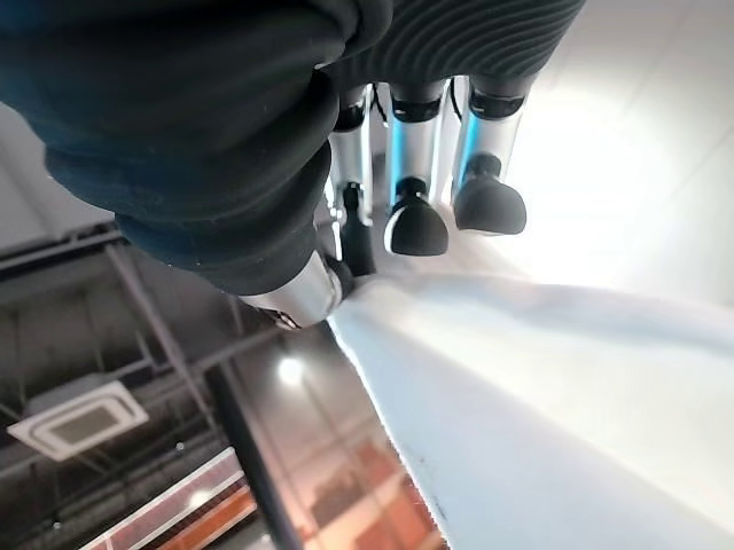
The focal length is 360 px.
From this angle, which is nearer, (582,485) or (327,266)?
(582,485)

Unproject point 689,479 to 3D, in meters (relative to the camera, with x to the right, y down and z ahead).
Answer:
(0.081, 0.047, 0.086)

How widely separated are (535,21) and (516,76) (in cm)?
2.1

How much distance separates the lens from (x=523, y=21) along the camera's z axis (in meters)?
0.07

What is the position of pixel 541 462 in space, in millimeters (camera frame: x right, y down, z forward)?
(47, 44, 91)

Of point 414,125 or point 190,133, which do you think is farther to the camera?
point 414,125

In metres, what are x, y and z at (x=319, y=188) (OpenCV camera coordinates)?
(-0.008, -0.022, 0.079)

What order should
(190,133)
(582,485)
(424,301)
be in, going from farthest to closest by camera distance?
(424,301)
(582,485)
(190,133)

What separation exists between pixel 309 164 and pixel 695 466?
117mm

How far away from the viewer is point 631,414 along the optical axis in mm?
99

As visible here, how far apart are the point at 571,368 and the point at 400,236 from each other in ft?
0.23

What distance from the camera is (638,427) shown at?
9.6 centimetres

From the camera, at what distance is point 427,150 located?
136 mm

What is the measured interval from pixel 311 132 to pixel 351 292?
75 mm

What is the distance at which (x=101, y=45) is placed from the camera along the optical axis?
0.04 meters

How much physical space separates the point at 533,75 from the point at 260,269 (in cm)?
8.7

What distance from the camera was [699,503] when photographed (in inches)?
3.23

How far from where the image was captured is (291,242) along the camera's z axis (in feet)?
0.27

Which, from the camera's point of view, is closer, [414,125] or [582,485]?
[582,485]

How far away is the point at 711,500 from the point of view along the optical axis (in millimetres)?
82

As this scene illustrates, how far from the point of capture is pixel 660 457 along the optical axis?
9.1 cm

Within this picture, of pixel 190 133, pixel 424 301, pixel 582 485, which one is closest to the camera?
pixel 190 133

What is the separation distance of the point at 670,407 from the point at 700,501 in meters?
0.03
